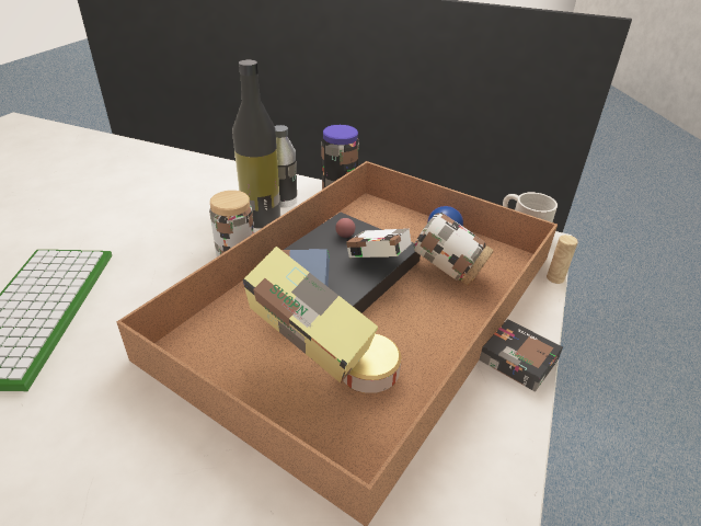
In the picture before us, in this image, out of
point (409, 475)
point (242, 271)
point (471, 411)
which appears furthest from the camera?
point (242, 271)

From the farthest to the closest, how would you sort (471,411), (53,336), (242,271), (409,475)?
(242,271) → (53,336) → (471,411) → (409,475)

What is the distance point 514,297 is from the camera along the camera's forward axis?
80.9 cm

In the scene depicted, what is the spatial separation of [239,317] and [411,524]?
1.292 feet

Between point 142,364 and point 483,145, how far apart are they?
0.980 metres

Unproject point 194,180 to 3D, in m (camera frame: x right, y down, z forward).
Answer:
(-0.346, -0.183, 1.156)

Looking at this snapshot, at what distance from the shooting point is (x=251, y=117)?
0.889 meters

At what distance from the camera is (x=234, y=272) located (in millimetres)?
851

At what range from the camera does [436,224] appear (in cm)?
84.4

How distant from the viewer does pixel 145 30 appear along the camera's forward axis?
4.979 ft

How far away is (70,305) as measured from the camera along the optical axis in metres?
0.801

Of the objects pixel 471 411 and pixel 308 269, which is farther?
pixel 308 269

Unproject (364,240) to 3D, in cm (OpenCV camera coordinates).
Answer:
(2.2, -3.6, 83.6)

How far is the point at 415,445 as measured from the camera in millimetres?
609

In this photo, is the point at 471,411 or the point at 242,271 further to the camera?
the point at 242,271

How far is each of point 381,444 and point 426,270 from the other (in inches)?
14.22

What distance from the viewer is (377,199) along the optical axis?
1.103 meters

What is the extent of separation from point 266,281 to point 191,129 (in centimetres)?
120.1

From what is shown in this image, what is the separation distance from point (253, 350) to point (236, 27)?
1.016 metres

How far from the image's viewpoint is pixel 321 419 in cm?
66.0

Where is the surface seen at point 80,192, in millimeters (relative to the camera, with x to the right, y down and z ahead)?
(-570, -149, 1101)

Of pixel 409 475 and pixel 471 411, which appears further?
pixel 471 411

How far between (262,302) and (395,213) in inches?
19.47
